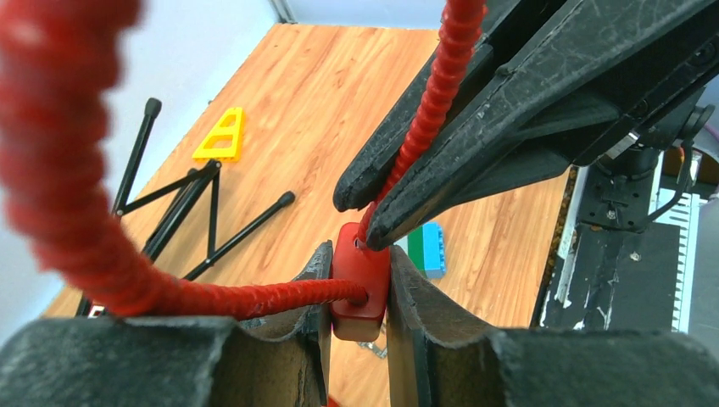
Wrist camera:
<question>What's the range from the camera to the spot at (551,223)?
A) 29.4 cm
B) 71.5 cm
C) 45.8 cm</question>
<answer>C</answer>
<question>So how far away from us is the spot at (612,177) in this picture?
A) 45.5 cm
B) 169.7 cm
C) 87.9 cm
D) 327.7 cm</question>
<answer>A</answer>
<question>When you look at this picture and think about how far things are from the camera, which would you say is nearer, the spot at (291,201) or the spot at (84,304)?
A) the spot at (291,201)
B) the spot at (84,304)</question>
<answer>B</answer>
<question>Work out how much farther the spot at (48,289) lies from the camera than the spot at (499,298) does.
A) 57.3 cm
B) 19.3 cm
C) 98.8 cm
D) 33.3 cm</question>
<answer>B</answer>
<question>What's the length of the vector from the spot at (48,289) to the spot at (499,298)?
A) 19.6 cm
B) 37.8 cm
C) 73.0 cm
D) 141.0 cm</question>
<answer>C</answer>
<question>what's the real distance the spot at (84,304) to the spot at (612,177)
A) 112.6 cm
B) 67.6 cm
C) 187.6 cm
D) 40.6 cm</question>
<answer>B</answer>
<question>What's the depth to the spot at (442,225)?
A) 69.6 cm
B) 25.3 cm
C) 49.7 cm
D) 35.5 cm</question>
<answer>C</answer>
